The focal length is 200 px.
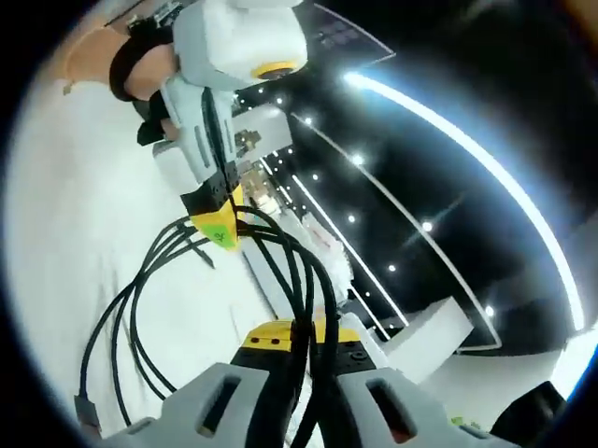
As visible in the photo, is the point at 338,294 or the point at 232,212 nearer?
the point at 232,212

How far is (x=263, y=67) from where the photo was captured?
3.23 inches

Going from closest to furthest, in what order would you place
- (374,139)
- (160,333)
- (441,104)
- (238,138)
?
(160,333) → (238,138) → (441,104) → (374,139)

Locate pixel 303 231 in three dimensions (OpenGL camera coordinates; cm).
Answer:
(-2.4, -3.0, -78.2)

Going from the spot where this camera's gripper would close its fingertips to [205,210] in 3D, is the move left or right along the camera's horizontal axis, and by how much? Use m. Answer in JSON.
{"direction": "left", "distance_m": 0.077}

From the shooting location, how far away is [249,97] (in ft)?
14.923

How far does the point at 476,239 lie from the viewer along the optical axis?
1896mm

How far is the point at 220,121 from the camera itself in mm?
120

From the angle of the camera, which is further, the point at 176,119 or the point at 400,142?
the point at 400,142

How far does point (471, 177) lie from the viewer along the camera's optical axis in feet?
5.429

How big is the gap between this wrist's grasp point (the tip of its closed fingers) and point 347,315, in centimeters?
56.8

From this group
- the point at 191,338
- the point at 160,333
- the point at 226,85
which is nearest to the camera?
the point at 226,85

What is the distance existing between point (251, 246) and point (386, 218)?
3.358 m

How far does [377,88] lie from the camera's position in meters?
1.750

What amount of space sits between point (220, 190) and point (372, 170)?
3515mm

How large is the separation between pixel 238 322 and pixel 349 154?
3.559 meters

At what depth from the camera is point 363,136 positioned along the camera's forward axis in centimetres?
303.5

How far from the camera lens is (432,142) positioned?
1.951 m

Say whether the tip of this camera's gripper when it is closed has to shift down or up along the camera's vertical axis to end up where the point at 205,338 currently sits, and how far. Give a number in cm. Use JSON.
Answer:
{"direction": "down", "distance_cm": 9.9}

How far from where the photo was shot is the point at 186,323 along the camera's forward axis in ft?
0.624

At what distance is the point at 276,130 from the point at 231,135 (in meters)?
5.186

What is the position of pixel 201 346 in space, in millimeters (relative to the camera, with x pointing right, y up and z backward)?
(-136, -155, -186)

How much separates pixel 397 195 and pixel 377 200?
1.996 ft

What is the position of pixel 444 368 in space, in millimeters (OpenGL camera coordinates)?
(2699, -2880, -2431)

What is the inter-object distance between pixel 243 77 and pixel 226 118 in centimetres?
4.5

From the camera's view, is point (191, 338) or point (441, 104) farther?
point (441, 104)

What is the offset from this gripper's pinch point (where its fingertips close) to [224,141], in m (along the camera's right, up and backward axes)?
(-0.075, 0.118, -0.002)
